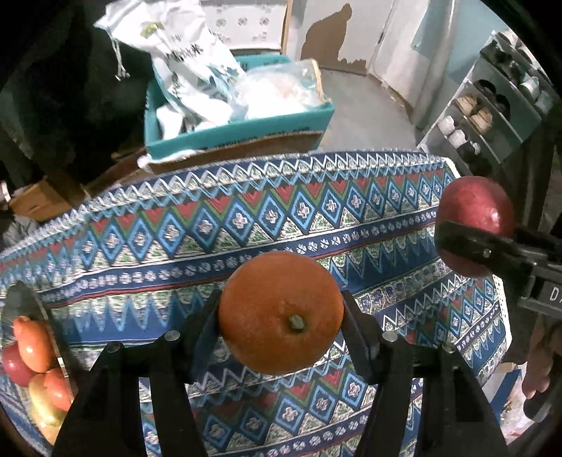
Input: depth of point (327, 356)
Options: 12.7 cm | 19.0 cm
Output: 19.0 cm
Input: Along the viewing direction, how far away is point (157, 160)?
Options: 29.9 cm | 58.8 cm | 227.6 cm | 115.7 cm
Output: 29.9 cm
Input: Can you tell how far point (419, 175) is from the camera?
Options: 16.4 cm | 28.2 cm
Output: 28.2 cm
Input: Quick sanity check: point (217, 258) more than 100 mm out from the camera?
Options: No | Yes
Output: Yes
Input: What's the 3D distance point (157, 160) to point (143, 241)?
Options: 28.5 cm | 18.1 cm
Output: 18.1 cm
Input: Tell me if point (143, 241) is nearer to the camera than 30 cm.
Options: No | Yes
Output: Yes
